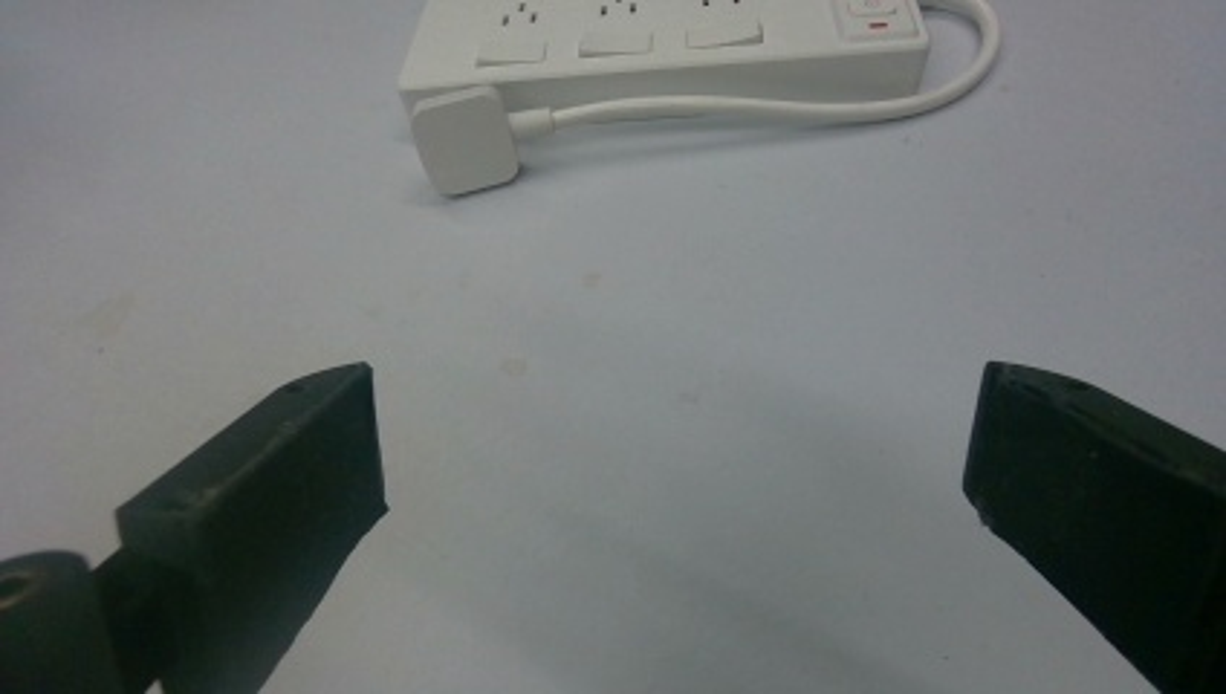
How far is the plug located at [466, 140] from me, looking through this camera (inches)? 9.3
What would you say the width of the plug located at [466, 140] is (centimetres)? 3.5
